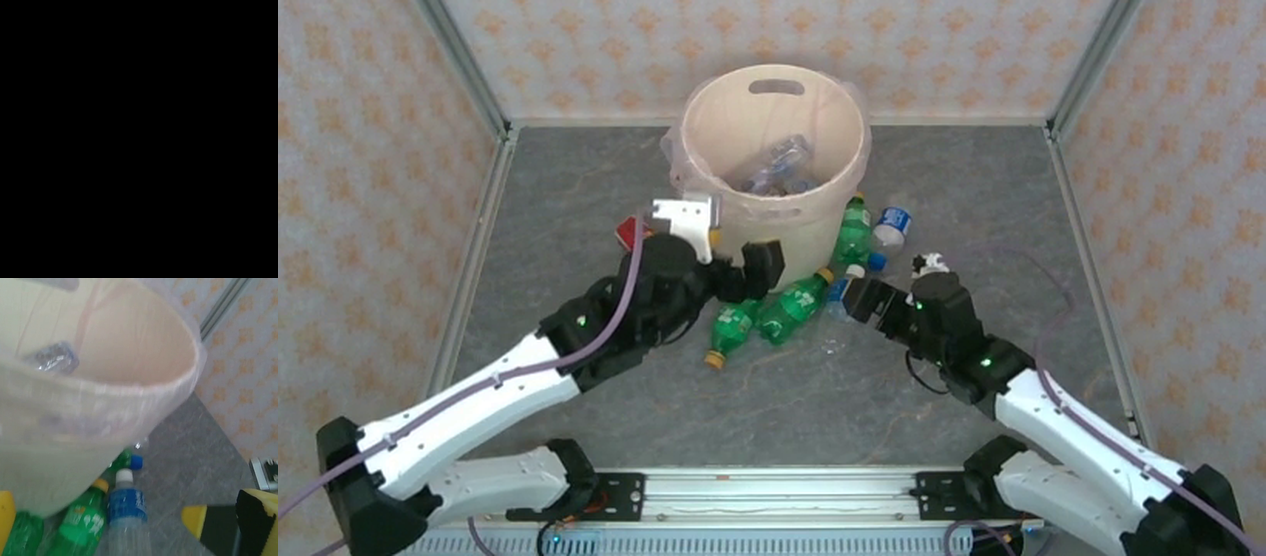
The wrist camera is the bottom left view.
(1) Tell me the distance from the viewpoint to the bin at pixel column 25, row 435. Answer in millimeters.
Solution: 142 mm
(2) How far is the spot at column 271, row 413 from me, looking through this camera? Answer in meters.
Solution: 0.678 m
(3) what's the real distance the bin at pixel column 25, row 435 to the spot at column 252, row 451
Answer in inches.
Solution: 28.7 in
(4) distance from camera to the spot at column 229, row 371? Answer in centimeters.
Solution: 77.4 cm
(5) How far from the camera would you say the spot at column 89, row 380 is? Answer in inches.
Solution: 15.5 in
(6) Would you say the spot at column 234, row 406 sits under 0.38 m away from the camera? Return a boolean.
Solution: False
